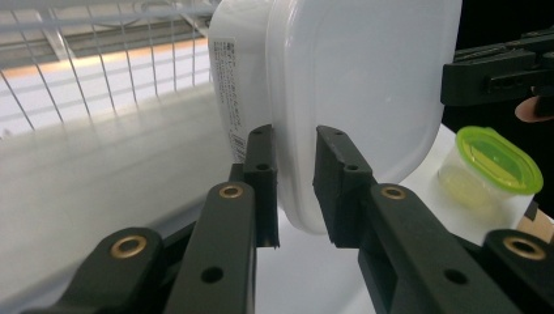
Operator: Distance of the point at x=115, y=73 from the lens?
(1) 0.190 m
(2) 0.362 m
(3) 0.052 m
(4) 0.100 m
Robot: 2
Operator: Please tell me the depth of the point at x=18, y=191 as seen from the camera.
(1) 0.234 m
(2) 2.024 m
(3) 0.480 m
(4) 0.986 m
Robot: 1
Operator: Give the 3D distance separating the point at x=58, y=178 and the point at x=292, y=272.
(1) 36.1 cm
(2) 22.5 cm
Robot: 2
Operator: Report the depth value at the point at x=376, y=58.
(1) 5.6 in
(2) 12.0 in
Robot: 1
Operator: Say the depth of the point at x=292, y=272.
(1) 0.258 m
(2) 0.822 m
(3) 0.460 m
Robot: 1
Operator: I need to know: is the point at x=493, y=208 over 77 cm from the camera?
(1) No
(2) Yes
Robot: 1
